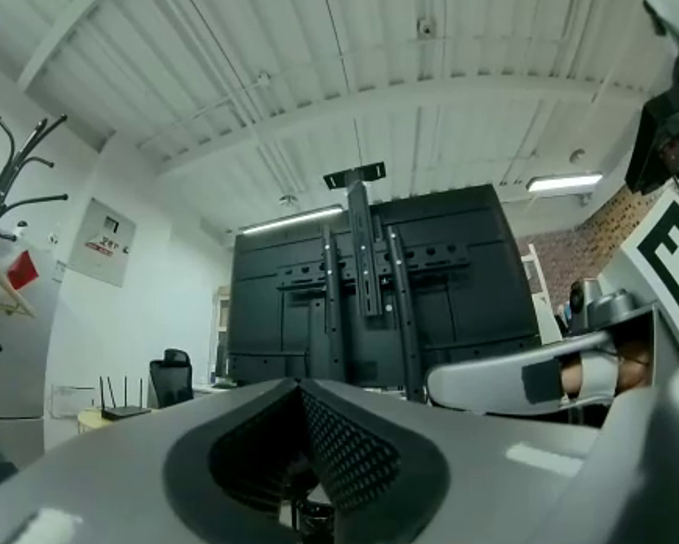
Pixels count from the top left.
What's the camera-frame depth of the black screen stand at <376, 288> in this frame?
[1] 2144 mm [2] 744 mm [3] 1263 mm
2
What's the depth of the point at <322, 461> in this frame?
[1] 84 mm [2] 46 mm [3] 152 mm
1
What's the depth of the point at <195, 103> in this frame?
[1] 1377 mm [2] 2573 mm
1
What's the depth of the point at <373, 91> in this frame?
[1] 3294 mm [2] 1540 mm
2
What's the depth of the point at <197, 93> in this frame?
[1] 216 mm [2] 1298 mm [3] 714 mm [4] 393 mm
2
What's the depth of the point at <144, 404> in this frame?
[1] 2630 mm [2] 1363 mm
2
